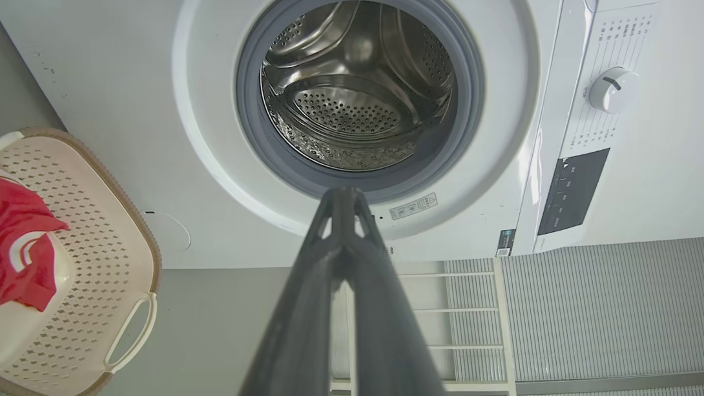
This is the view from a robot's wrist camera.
Say the depth of pixel 65,233. Measure in millimetres. around 474 mm
Am I right that pixel 301,3 is closer to the camera than pixel 234,81, or not? Reply YES or NO. YES
Can you tell how far pixel 353,162 is from the camera (millimetres)? around 540 mm
I want to know how far pixel 258,224 is from the camera. Measure in millimetres. around 572 mm
